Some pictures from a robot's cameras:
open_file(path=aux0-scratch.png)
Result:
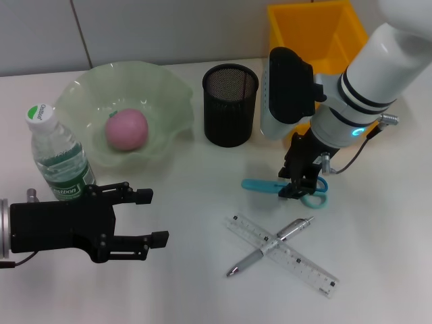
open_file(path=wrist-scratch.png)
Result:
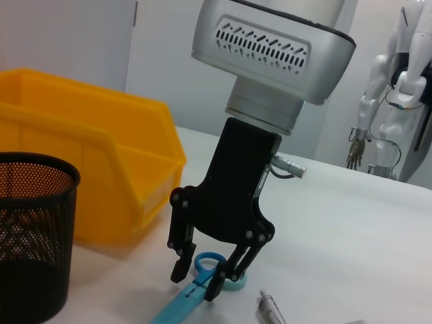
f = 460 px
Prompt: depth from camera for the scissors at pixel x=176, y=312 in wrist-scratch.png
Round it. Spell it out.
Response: Thirty-seven centimetres.

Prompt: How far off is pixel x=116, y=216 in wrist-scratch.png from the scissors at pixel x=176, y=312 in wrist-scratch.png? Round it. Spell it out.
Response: Eleven centimetres.

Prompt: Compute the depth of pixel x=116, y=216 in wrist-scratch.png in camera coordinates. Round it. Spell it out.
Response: Forty-two centimetres.

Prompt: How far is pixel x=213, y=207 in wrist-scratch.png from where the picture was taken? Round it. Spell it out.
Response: Thirty-four centimetres.

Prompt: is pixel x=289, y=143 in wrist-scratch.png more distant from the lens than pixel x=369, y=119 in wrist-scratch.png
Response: No.

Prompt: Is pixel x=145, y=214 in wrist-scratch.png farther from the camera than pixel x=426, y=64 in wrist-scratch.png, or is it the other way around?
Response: Pixel x=426, y=64 in wrist-scratch.png.

